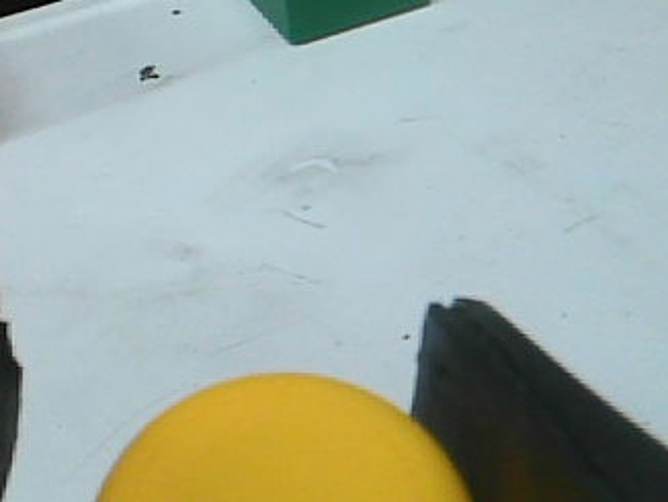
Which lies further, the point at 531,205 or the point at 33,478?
the point at 531,205

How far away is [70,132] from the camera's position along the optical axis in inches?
10.60

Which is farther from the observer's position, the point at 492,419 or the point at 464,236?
the point at 464,236

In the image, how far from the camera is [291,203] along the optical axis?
245mm

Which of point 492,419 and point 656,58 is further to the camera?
point 656,58

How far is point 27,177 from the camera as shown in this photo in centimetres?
25.6

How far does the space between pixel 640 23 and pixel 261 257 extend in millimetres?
140

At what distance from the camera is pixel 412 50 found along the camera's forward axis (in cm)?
29.2

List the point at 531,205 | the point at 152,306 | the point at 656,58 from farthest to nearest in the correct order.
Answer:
the point at 656,58, the point at 531,205, the point at 152,306

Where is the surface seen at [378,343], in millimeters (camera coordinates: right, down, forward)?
(9, 19, 213)

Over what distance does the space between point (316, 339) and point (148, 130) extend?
3.47 inches

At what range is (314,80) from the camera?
0.928 ft

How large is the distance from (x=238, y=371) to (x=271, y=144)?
0.076 meters

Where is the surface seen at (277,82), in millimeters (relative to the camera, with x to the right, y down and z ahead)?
(-16, -48, 283)

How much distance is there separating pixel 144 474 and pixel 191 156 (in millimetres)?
166

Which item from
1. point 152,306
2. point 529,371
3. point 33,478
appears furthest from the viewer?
point 152,306

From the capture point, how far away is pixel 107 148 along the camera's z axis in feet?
0.865

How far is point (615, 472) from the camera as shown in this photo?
85mm

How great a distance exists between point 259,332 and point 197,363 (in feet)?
0.049

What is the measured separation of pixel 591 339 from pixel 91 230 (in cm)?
11.5

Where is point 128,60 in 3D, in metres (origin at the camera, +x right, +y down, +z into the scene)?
(-0.062, -0.057, 0.294)

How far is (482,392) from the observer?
0.105 meters

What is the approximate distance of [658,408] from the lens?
200 mm
